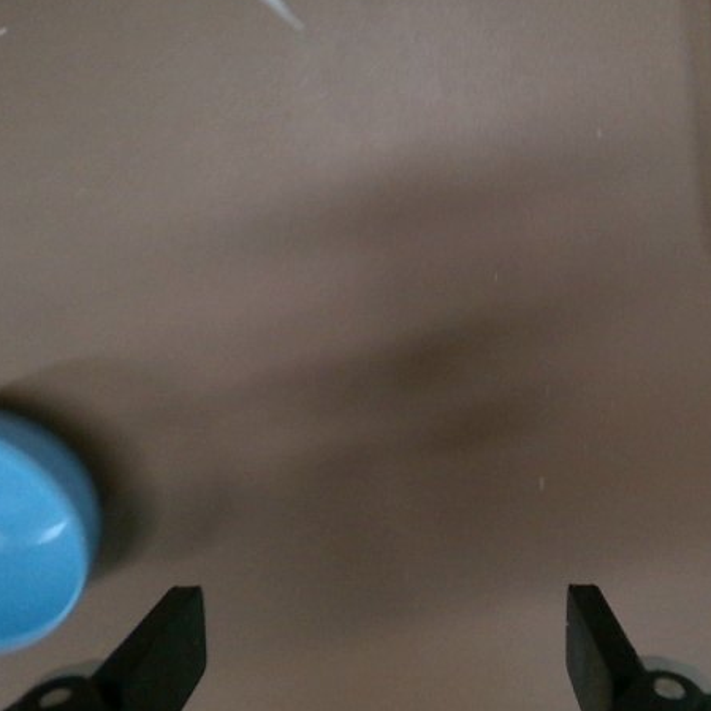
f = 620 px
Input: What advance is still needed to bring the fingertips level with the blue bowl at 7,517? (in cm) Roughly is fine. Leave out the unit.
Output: 18
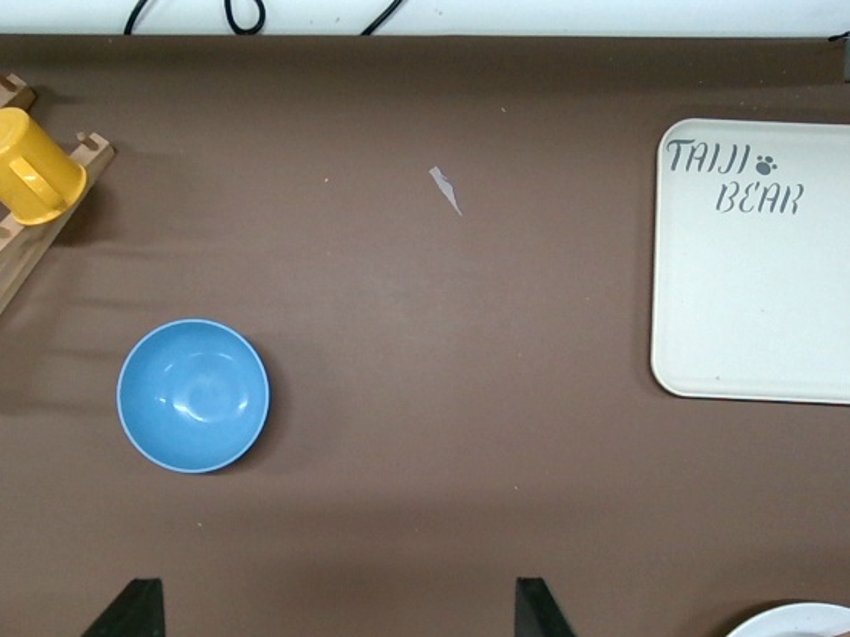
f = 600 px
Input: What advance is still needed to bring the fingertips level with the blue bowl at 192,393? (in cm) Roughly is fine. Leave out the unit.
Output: 40
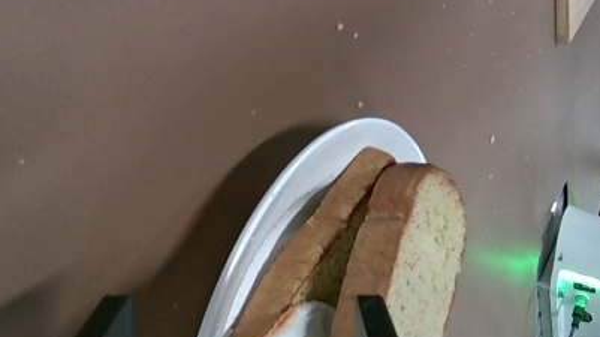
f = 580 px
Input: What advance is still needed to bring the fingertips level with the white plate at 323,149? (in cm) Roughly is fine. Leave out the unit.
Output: 8
